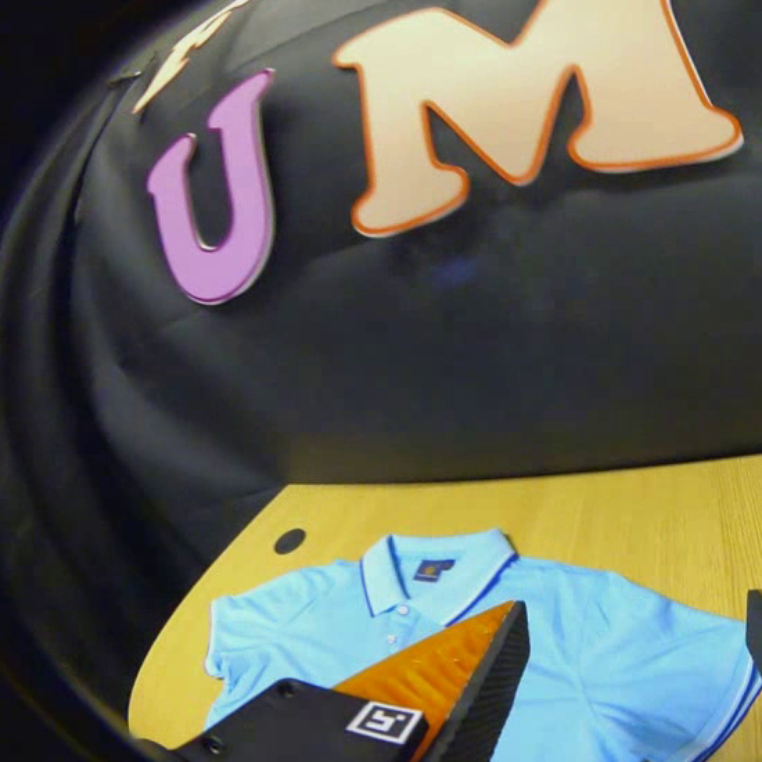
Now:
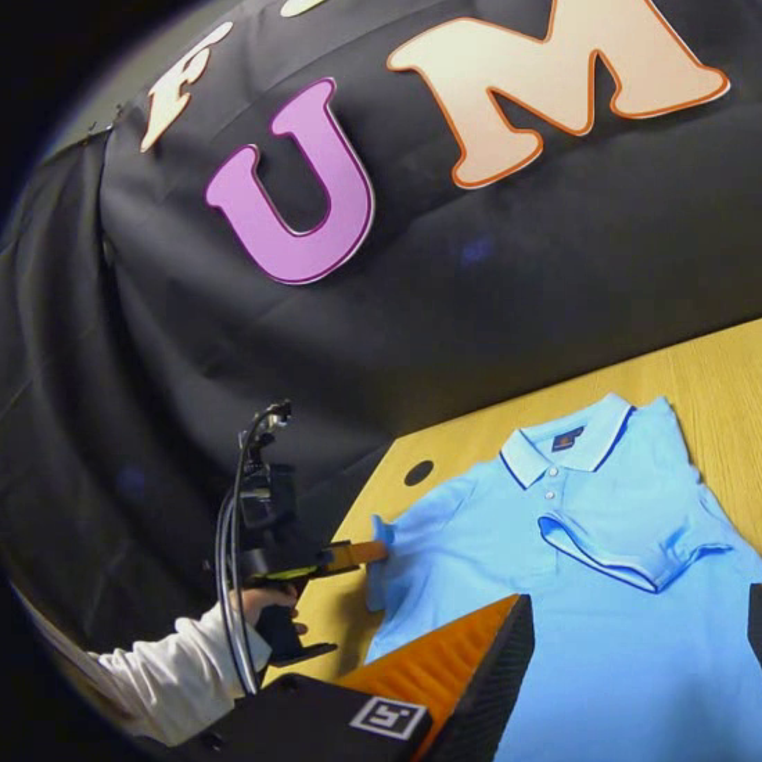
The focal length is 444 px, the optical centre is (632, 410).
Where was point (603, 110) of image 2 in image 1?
[557, 152]
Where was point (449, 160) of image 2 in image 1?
[355, 192]
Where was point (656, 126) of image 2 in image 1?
[625, 185]
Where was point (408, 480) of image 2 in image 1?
[278, 545]
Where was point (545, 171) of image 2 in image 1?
[465, 227]
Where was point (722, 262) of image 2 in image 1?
[672, 381]
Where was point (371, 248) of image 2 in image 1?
[269, 284]
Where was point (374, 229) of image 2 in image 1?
[271, 262]
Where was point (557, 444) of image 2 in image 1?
[422, 571]
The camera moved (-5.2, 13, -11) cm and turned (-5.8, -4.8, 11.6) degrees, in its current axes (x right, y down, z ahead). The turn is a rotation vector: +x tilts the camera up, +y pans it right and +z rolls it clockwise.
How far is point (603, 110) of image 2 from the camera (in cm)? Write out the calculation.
Same point in image 1: (557, 152)
Lens distortion: too large to triangulate
Depth ≈ 41.0 cm
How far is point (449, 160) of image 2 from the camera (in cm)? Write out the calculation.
Same point in image 1: (355, 192)
Lens distortion: too large to triangulate
Depth ≈ 42.6 cm
